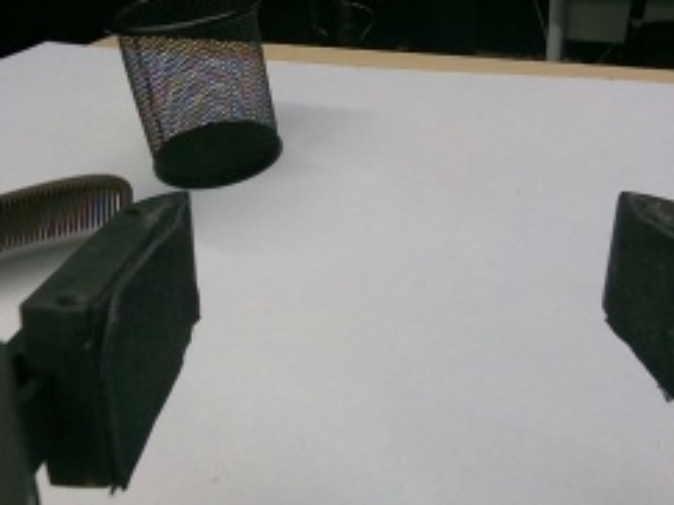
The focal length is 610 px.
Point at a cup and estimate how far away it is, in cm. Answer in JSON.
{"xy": [187, 31], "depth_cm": 30.9}
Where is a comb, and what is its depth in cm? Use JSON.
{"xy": [65, 206], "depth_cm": 30.6}
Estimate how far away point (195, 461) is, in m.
0.201
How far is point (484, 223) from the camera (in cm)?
30.0
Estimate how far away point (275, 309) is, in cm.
26.2
